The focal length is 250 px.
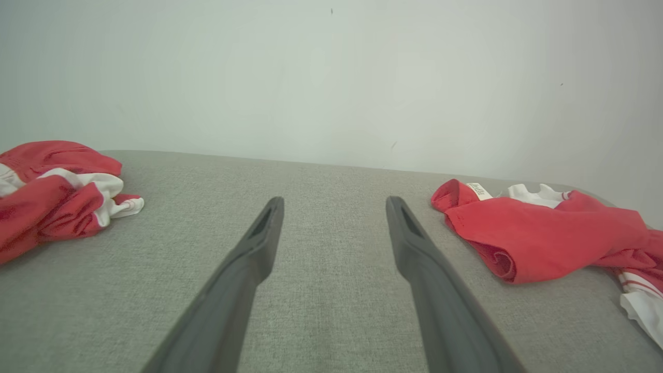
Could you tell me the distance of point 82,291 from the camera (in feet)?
0.58

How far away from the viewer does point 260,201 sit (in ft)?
0.97

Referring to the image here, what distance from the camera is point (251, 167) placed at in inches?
14.81

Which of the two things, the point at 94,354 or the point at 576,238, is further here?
the point at 576,238

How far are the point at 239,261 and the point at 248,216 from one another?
0.662 feet

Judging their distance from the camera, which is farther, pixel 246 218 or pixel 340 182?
pixel 340 182

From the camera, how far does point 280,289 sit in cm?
20.0

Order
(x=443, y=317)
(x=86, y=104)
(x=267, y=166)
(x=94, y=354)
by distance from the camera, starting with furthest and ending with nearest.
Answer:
(x=86, y=104) → (x=267, y=166) → (x=94, y=354) → (x=443, y=317)

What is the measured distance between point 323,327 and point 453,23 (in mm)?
589

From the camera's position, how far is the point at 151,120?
19.83 inches

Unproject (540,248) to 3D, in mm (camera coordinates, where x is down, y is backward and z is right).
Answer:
(51, -243, 210)

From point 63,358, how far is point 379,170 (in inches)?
16.23

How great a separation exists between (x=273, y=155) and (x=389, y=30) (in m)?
0.35

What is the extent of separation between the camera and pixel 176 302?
180mm

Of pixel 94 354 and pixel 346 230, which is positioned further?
pixel 346 230

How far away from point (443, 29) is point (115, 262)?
0.63 meters

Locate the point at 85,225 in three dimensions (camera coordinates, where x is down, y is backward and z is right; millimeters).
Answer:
(24, -210, -216)

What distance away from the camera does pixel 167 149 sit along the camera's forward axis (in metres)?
0.54

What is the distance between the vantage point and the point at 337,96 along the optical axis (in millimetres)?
525

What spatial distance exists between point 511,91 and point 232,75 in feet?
2.01

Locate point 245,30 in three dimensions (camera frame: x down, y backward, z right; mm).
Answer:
(-309, -451, -158)

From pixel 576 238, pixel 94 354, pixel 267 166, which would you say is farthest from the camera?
pixel 267 166

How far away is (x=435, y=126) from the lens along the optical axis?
0.58m
